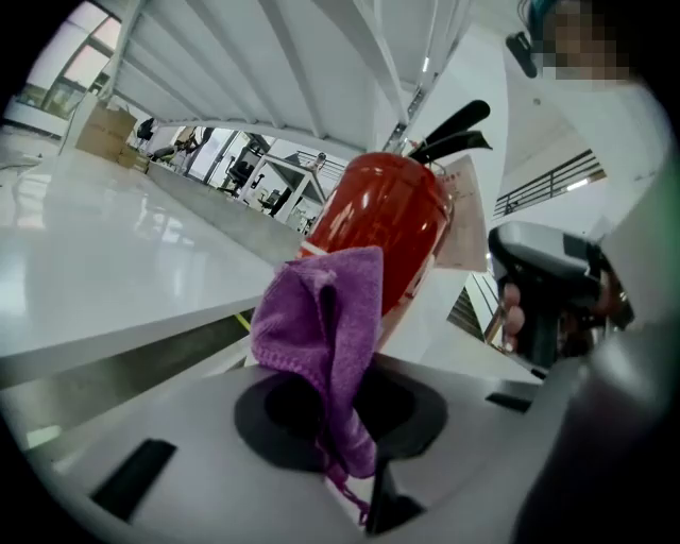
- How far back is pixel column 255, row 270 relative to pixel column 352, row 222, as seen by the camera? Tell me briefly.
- It's 22.8 centimeters deeper.
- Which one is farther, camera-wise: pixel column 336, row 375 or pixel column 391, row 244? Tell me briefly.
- Farther: pixel column 391, row 244
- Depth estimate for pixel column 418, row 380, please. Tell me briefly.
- Its depth is about 6.3 centimeters.
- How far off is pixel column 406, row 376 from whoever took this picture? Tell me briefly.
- I'd estimate 6.8 centimeters.
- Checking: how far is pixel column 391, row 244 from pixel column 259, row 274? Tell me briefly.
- Best guess: 31.6 centimeters.
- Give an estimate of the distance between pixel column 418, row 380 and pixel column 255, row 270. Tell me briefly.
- About 37.1 centimeters apart.
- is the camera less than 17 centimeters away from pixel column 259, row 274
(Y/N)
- N
